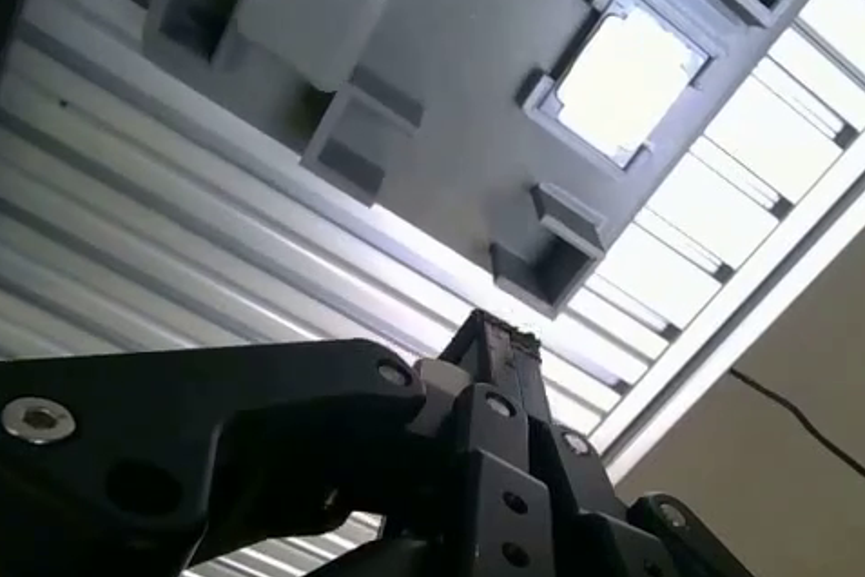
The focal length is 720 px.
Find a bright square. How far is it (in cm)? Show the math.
Position in the image: (628, 78)
Endpoints: (583, 49), (666, 111)
Size in pixels = √((666 - 583)² + (111 - 49)²) = 104 px
Physical size ≈ 4.2 cm
Depth = focal length × physical size / size in pixels = 720 × 4.2 / 104 = 29.1 cm
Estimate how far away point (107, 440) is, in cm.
7.3
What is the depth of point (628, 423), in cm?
40.5
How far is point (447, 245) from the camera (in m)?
0.341
